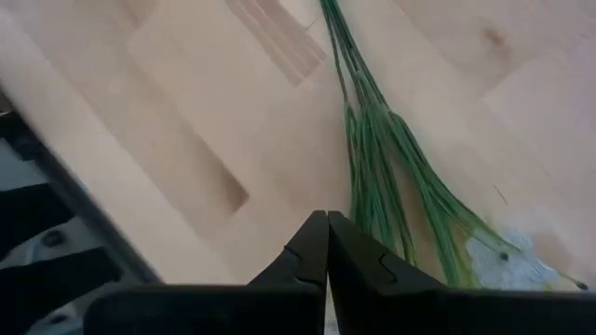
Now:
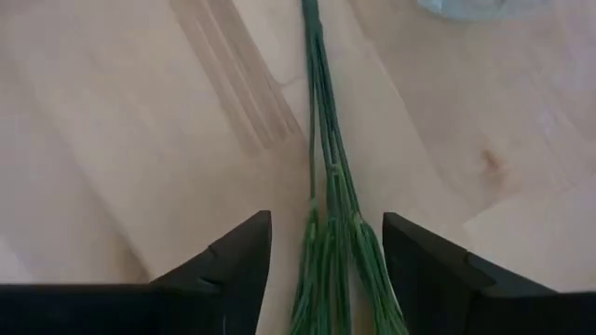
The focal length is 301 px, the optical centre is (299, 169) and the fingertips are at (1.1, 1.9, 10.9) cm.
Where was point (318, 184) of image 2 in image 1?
[349, 89]
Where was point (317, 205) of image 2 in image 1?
[350, 104]
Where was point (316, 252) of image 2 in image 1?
[358, 141]
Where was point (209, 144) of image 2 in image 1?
[266, 85]
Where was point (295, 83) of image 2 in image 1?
[316, 22]
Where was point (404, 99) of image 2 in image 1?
[403, 7]
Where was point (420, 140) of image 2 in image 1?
[424, 36]
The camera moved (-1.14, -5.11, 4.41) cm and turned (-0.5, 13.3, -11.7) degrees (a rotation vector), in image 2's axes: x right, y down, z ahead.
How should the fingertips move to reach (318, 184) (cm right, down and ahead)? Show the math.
Same point in image 1: (349, 89)
Lens distortion: small
Corrected for the turn = (349, 89) rotated by (0.5, -13.3, 11.7) degrees = (294, 92)
Disparity in y = 92 - 184 = -92 px
Pixels from centre = 92 - 169 = -77 px
Depth = (focal length · move down - pixels from centre · move ahead) / disparity = (301 · (-5.11) - (-77) · 4.41) / (-92) = (-1538.11 - (-339.57)) / (-92) = -1198.54 / (-92) = 13.0 cm
Right of the camera = (x - centre x) · depth / focal length = (318 - 299) · 13.0 / 301 = 0.8 cm
Down from the camera = (y - centre y) · depth / focal length = (184 - 169) · 13.0 / 301 = 0.6 cm
From the fingertips = (right, down, depth) - fingertips = (0.8, 0.6, 13.0) - (1.1, 1.9, 10.9) = (-0.3, -1.3, 2.1) cm
Between the fingers? no
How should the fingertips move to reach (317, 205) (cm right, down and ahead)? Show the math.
Same point in image 1: (350, 104)
Lens distortion: small
Corrected for the turn = (350, 104) rotated by (0.5, -13.3, 11.7) degrees = (292, 107)
Disparity in y = 107 - 205 = -98 px
Pixels from centre = 107 - 169 = -62 px
Depth = (focal length · move down - pixels from centre · move ahead) / disparity = (301 · (-5.11) - (-62) · 4.41) / (-98) = (-1538.11 - (-273.42)) / (-98) = -1264.69 / (-98) = 12.9 cm
Right of the camera = (x - centre x) · depth / focal length = (317 - 299) · 12.9 / 301 = 0.8 cm
Down from the camera = (y - centre y) · depth / focal length = (205 - 169) · 12.9 / 301 = 1.5 cm
From the fingertips = (right, down, depth) - fingertips = (0.8, 1.5, 12.9) - (1.1, 1.9, 10.9) = (-0.3, -0.4, 2.0) cm
Between the fingers? no
